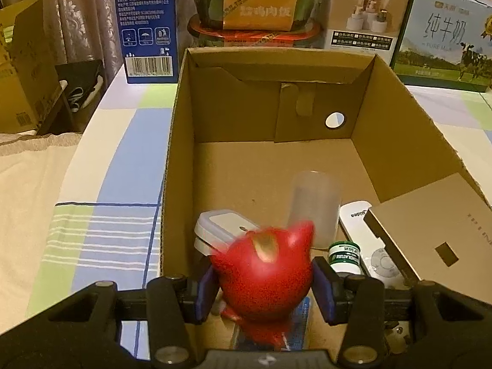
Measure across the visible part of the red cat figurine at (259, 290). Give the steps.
Actual span: about 3.9 cm
Edges: (223, 297), (311, 281)
Span in the image = sqrt((311 - 223)^2 + (297 - 281)^2) = 89 px
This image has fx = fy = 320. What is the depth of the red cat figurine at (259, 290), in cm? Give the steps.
Distance from the camera = focal length * actual span / span in the image = 320 * 3.9 / 89 = 14.0 cm
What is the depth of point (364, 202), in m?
0.333
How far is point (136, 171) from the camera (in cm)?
35.6
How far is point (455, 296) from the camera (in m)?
0.081
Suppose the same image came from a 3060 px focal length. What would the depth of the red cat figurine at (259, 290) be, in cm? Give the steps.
Distance from the camera = focal length * actual span / span in the image = 3060 * 3.9 / 89 = 134.1 cm
